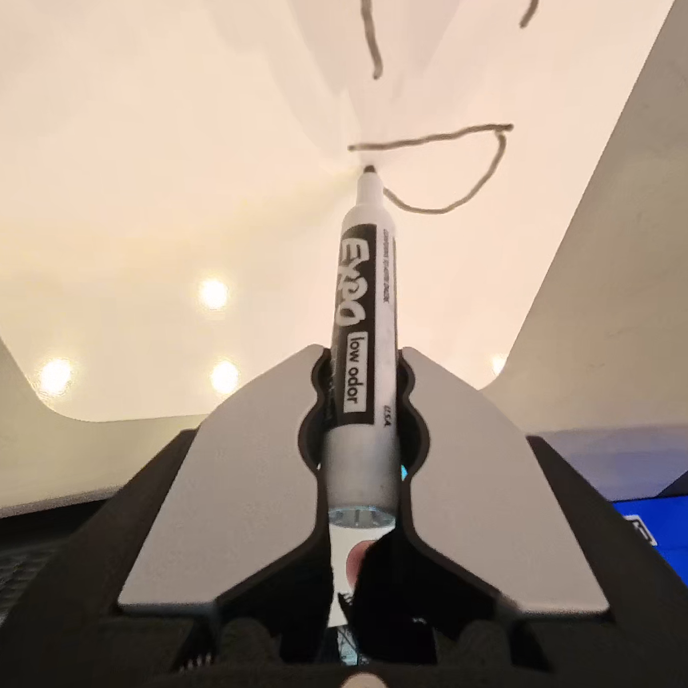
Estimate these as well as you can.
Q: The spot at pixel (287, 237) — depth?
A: It's roughly 179 millimeters from the lens.
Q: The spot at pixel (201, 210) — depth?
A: It's roughly 167 millimeters from the lens.
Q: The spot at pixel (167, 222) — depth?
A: It's roughly 168 millimeters from the lens.
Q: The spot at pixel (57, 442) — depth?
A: It's roughly 238 millimeters from the lens.
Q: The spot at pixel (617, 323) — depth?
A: It's roughly 241 millimeters from the lens.
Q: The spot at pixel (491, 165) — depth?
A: It's roughly 171 millimeters from the lens.
